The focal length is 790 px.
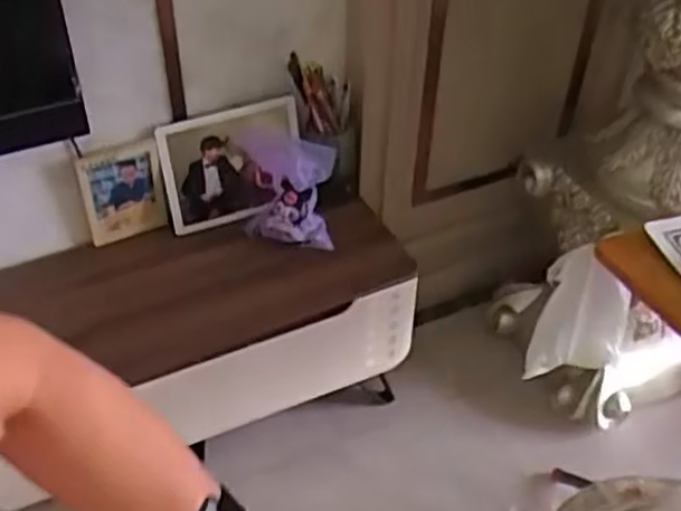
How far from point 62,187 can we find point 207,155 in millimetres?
284

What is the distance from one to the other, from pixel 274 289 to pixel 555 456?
723 millimetres

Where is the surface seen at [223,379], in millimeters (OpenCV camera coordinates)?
(-215, 226, 1417)

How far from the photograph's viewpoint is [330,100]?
1474mm

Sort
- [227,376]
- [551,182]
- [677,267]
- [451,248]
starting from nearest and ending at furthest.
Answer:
[677,267] → [227,376] → [551,182] → [451,248]

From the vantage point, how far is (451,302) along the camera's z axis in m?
2.09

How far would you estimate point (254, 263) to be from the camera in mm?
1509

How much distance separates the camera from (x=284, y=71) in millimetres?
1492

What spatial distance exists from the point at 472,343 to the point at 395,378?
0.20 meters

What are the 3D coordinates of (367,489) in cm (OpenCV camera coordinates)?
(5.4, 49.6, 168.6)

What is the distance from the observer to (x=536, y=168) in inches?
64.05

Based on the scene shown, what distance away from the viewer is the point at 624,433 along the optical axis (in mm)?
1737

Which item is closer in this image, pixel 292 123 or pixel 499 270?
pixel 292 123

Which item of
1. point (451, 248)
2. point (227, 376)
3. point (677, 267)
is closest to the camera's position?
point (677, 267)

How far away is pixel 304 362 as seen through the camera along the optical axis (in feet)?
4.90

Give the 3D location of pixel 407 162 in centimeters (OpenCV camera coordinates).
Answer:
(16.9, -24.0, 206.7)

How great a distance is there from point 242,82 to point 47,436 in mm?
1214

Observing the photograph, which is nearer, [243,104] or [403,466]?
[243,104]

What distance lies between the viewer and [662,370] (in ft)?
5.84

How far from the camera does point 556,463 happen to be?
1711 mm

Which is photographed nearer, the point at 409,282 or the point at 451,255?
the point at 409,282

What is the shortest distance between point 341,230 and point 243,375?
0.36 metres

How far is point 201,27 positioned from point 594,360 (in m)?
0.92
